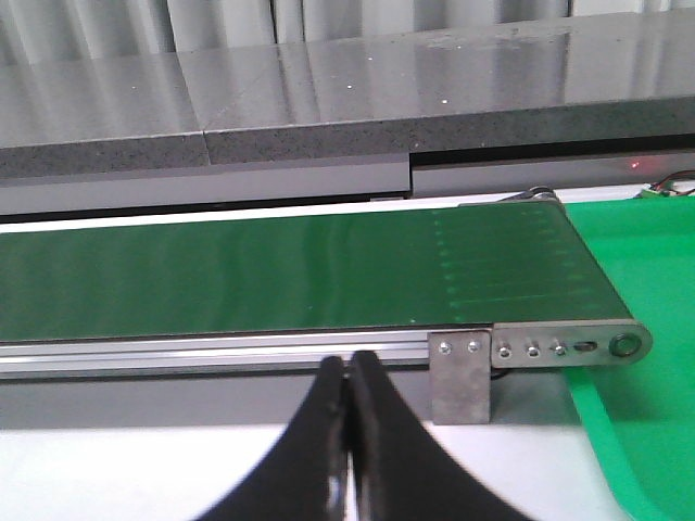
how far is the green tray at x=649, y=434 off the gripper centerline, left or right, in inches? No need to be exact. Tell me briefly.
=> 7 inches to the right to line up with the green tray at x=649, y=434.
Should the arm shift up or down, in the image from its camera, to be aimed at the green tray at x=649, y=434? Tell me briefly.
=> Down, in its own frame.
